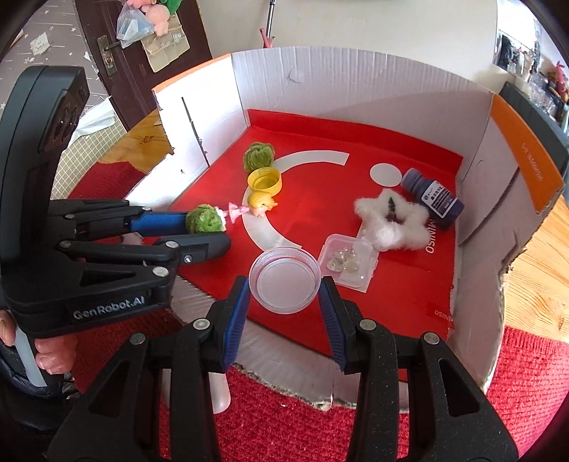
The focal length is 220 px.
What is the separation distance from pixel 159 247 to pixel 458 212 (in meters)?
0.20

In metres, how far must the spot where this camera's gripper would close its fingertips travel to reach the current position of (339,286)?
0.04

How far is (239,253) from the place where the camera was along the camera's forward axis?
16.2 cm

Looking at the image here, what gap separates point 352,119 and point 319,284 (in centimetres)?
17.3

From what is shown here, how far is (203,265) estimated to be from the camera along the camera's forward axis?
0.516ft

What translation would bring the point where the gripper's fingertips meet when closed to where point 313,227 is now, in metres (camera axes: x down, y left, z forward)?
(-0.036, -0.022, 0.039)

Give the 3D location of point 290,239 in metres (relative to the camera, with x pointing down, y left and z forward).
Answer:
(0.010, -0.006, 0.164)

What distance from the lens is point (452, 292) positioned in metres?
0.12

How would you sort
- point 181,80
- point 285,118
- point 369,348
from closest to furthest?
point 369,348 < point 181,80 < point 285,118

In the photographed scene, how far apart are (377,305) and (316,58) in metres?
0.22

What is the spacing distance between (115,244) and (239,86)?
22.7cm

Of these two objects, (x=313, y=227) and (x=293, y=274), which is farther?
(x=313, y=227)

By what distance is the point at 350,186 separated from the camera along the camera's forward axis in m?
0.19

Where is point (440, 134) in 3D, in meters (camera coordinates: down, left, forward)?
(-0.087, -0.149, 0.154)

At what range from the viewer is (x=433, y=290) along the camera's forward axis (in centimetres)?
12.1

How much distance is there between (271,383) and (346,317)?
1.59 inches

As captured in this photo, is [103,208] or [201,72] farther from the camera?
[201,72]

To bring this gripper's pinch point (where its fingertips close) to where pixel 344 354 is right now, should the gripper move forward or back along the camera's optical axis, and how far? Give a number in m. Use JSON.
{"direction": "back", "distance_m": 0.066}

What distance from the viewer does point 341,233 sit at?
161 mm

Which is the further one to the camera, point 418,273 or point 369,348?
point 418,273

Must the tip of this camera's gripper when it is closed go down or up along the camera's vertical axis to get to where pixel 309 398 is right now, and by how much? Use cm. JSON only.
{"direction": "down", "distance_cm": 2.9}

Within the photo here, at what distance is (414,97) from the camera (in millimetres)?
146

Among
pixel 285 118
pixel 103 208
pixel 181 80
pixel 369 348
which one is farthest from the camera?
pixel 285 118

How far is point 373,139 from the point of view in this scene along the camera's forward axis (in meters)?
0.20

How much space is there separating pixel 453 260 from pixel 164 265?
0.19 metres

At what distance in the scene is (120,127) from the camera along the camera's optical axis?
2.740 feet

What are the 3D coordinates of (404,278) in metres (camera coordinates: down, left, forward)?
(0.035, -0.084, 0.131)
